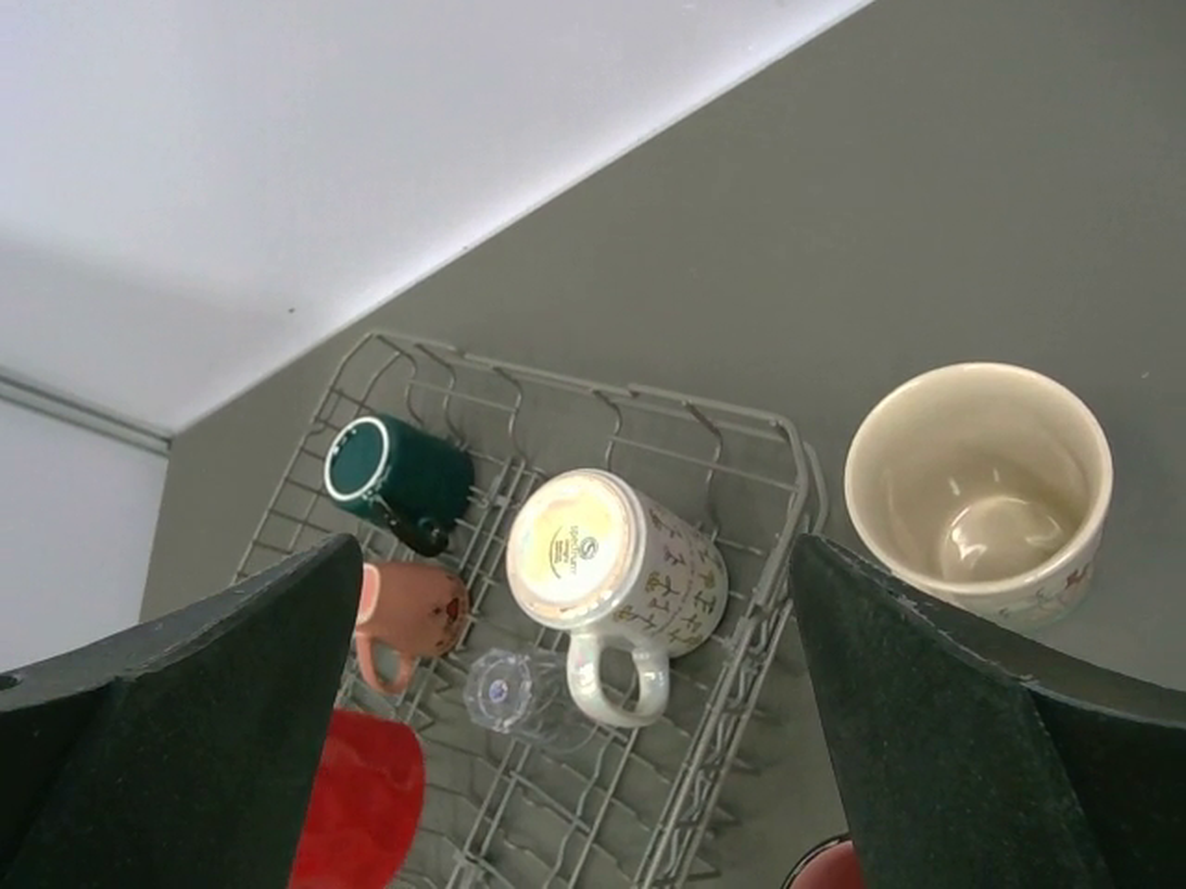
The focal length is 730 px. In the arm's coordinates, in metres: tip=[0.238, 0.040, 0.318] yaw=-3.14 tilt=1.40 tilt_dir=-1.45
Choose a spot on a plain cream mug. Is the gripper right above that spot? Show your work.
Plain cream mug: pixel (979, 486)
Where the gripper would land: (904, 722)
Offset right in the picture ≈ 0.064 m
Offset up in the picture ≈ 0.108 m
Picture right, in the arm's axes = (cos(yaw), sin(yaw)) = (cos(-3.14), sin(-3.14)) = (-1.000, -0.002)
Picture up, in the arm's axes = (-sin(yaw), cos(yaw)) = (0.002, -1.000)
Move = offset right × picture right + offset up × picture up = 0.064 × (-1.000, -0.002) + 0.108 × (0.002, -1.000) = (-0.064, -0.108) m
Goal = tip + move = (0.238, 0.040) + (-0.064, -0.108) = (0.174, -0.068) m
Distance to move = √((-0.064)² + (-0.108)²) = 0.126 m
Lined up (within 0.02 m)? 0.126 ≥ 0.02, so no
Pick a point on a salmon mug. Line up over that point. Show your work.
Salmon mug: pixel (410, 621)
Where the gripper would land: (904, 722)
Offset right in the picture ≈ -0.310 m
Offset up in the picture ≈ 0.084 m
Picture right, in the arm's axes = (cos(yaw), sin(yaw)) = (cos(-3.14), sin(-3.14)) = (-1.000, -0.002)
Picture up, in the arm's axes = (-sin(yaw), cos(yaw)) = (0.002, -1.000)
Move = offset right × picture right + offset up × picture up = -0.310 × (-1.000, -0.002) + 0.084 × (0.002, -1.000) = (0.310, -0.083) m
Goal = tip + move = (0.238, 0.040) + (0.310, -0.083) = (0.548, -0.043) m
Distance to move = √(0.310² + (-0.083)²) = 0.321 m
Lined up before the move (within 0.02 m)? 0.321 ≥ 0.02, so no
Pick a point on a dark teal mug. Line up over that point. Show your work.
Dark teal mug: pixel (399, 473)
Where the gripper would land: (904, 722)
Offset right in the picture ≈ -0.315 m
Offset up in the picture ≈ 0.195 m
Picture right, in the arm's axes = (cos(yaw), sin(yaw)) = (cos(-3.14), sin(-3.14)) = (-1.000, -0.002)
Picture up, in the arm's axes = (-sin(yaw), cos(yaw)) = (0.002, -1.000)
Move = offset right × picture right + offset up × picture up = -0.315 × (-1.000, -0.002) + 0.195 × (0.002, -1.000) = (0.315, -0.194) m
Goal = tip + move = (0.238, 0.040) + (0.315, -0.194) = (0.553, -0.154) m
Distance to move = √(0.315² + (-0.194)²) = 0.370 m
Lined up before the move (within 0.02 m)? 0.370 ≥ 0.02, so no
